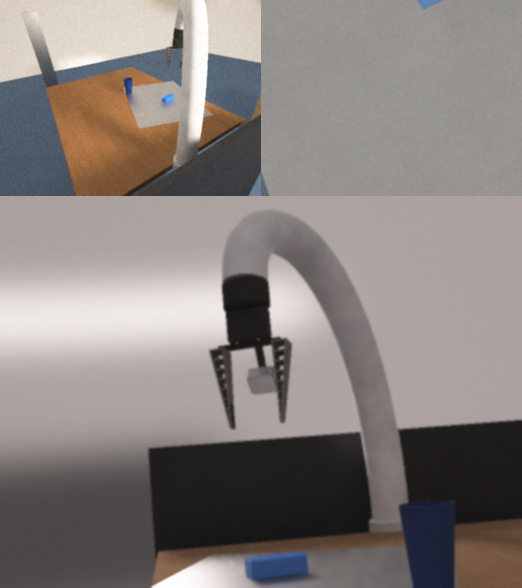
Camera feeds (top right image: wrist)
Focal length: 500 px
Estimate how far from the lens pixel [384, 6] is. Tell me briefly. Answer: Roughly 12.9 inches.
How far are pixel [384, 6] and pixel [417, 88] from each other? Tell me briefly. Answer: approx 2.9 inches
What depth would a depth sensor at the camera report for pixel [453, 106]? Tell me briefly. Answer: 15.2 inches or so.
Determine whether pixel [261, 145] is located at a distance greater than 39 inches from the camera. Reply YES or NO. Answer: NO.
